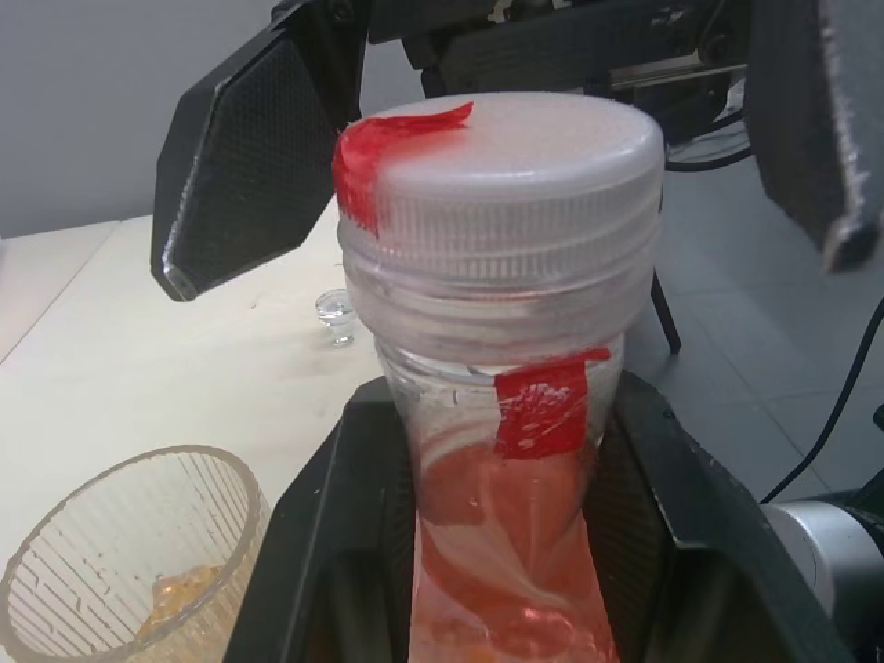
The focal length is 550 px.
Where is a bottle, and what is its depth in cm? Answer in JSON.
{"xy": [477, 321], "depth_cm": 5.5}
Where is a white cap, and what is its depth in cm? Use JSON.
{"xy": [504, 249], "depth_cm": 5.2}
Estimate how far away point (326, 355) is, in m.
0.36
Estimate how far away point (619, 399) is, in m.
0.07
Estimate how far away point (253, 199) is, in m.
0.08
